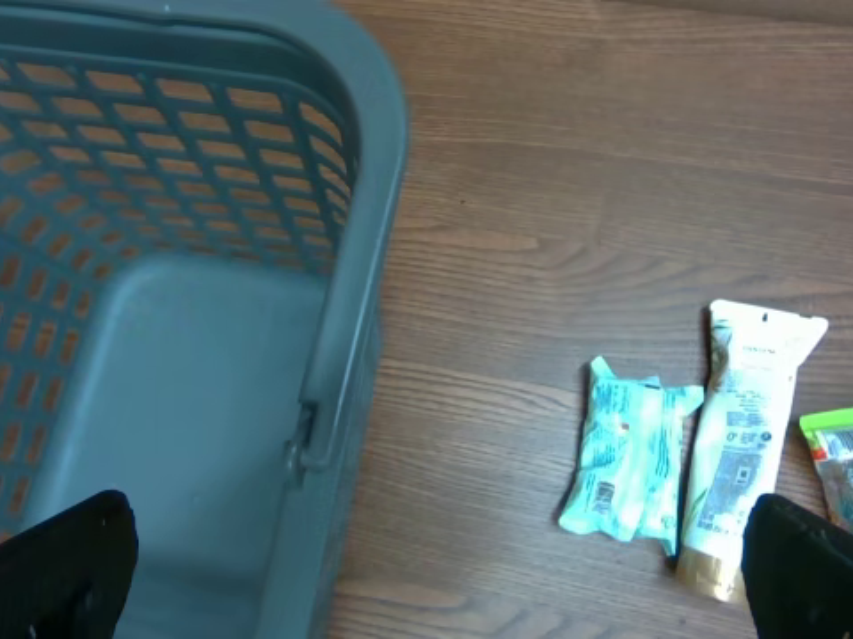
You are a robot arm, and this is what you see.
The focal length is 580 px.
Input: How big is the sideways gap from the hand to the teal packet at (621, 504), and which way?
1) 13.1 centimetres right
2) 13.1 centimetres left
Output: 1
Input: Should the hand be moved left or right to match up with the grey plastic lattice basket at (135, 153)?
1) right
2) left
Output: 2
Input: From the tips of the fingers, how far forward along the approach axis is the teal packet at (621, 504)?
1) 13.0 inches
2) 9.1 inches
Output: 2
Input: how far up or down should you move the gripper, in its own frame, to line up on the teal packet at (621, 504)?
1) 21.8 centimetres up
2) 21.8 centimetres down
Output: 2
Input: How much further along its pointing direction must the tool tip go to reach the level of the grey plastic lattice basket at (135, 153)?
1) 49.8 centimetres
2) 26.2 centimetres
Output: 2
